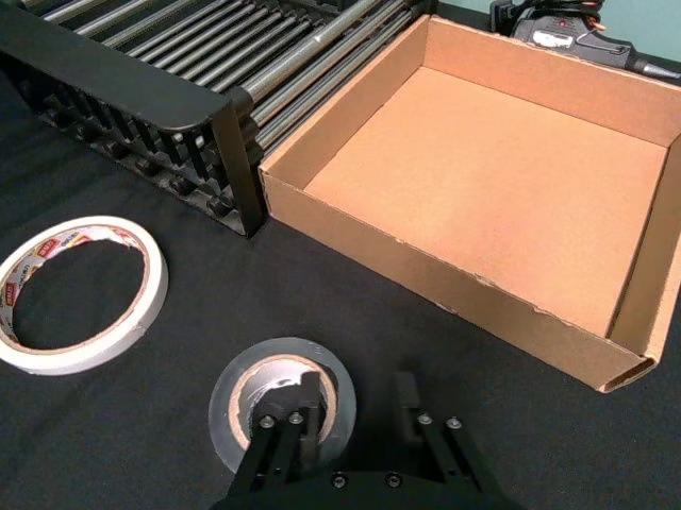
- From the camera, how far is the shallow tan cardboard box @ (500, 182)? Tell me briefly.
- That's 26.9 centimetres.
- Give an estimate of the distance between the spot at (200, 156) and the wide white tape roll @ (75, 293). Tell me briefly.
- Roughly 10.3 centimetres in a straight line.
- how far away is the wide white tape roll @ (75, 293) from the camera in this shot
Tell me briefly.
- I'd say 22.9 centimetres.
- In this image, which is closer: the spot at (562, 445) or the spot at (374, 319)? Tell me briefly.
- Pretty sure it's the spot at (562, 445).
